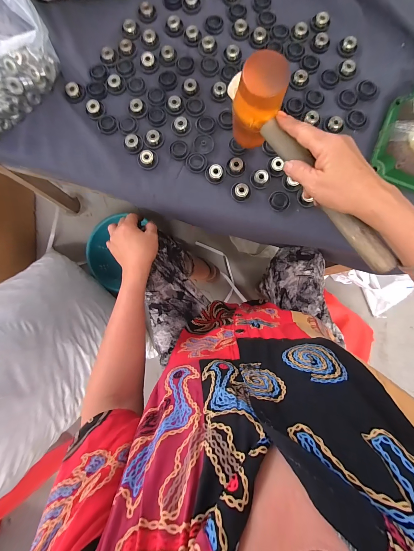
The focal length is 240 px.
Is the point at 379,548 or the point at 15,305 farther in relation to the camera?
the point at 15,305

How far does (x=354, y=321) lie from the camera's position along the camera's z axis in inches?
29.93

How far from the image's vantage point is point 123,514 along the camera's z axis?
18.7 centimetres

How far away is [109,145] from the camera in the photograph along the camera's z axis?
404 millimetres

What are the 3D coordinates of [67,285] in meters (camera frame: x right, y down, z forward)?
(-0.386, 0.027, 0.660)

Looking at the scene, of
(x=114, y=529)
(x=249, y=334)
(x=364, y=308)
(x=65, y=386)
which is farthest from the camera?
(x=364, y=308)

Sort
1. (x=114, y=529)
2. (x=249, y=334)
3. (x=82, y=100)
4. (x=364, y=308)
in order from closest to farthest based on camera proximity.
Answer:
(x=114, y=529)
(x=249, y=334)
(x=82, y=100)
(x=364, y=308)

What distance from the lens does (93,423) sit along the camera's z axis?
0.951ft

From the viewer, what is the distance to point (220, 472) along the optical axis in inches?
7.18

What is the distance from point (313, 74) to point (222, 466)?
1.877ft

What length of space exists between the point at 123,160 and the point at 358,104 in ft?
1.360

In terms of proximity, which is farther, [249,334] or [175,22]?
[175,22]

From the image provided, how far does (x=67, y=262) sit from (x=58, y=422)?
43.7cm

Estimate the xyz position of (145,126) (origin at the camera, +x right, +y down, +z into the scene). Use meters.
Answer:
(-0.105, -0.253, 0.403)

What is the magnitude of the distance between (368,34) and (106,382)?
2.330 ft

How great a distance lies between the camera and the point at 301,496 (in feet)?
0.513

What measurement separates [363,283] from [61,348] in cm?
83.2

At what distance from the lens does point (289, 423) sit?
0.206m

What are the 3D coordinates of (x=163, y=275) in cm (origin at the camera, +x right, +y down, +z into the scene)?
(-8.5, 0.0, 46.7)

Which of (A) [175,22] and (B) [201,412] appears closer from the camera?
(B) [201,412]

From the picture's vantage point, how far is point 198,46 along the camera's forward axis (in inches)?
16.38

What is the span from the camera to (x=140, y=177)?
15.78 inches

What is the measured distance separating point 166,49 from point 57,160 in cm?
26.9
